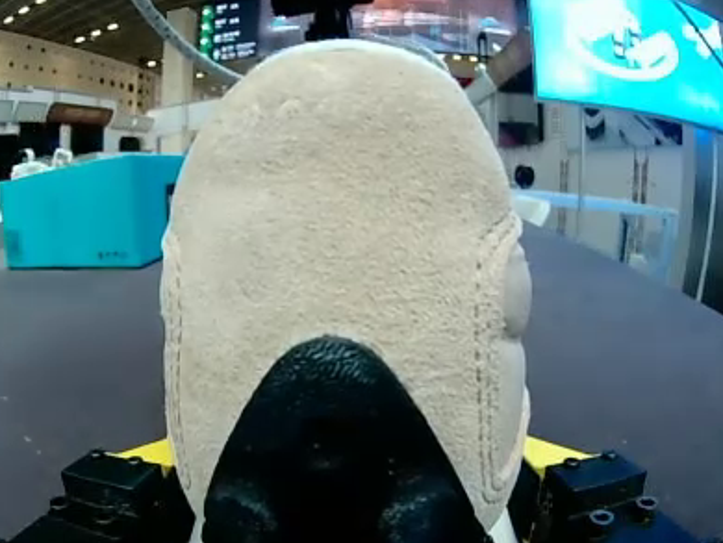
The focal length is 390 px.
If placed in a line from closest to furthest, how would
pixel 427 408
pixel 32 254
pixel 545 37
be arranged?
pixel 427 408, pixel 32 254, pixel 545 37

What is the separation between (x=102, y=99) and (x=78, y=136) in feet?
3.87

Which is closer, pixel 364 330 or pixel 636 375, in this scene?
pixel 364 330

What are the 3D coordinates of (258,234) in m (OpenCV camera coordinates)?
(-0.017, -0.006, 0.062)

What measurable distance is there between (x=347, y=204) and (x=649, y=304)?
0.37 m

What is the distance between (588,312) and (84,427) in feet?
1.16

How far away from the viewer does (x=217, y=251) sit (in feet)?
0.21

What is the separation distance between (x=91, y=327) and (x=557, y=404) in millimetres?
316

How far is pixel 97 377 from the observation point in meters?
0.18

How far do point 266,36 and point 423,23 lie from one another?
2.61 meters

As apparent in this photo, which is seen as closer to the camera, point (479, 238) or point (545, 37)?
point (479, 238)

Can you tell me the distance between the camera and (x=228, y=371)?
6.1 cm

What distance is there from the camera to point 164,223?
1.565 ft

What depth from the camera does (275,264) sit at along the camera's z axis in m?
0.06

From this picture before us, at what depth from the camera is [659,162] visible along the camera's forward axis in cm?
264.3

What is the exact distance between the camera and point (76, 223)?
0.41 meters

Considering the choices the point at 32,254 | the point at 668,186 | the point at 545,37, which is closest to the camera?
the point at 32,254

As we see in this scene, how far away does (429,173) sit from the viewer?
0.06m

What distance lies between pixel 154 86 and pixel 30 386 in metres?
8.22

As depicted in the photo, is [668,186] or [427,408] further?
[668,186]

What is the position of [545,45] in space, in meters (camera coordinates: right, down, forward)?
(0.717, -0.887, 1.222)

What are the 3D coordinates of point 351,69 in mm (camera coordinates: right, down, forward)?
(-2, -35, 61)

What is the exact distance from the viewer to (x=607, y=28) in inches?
43.43
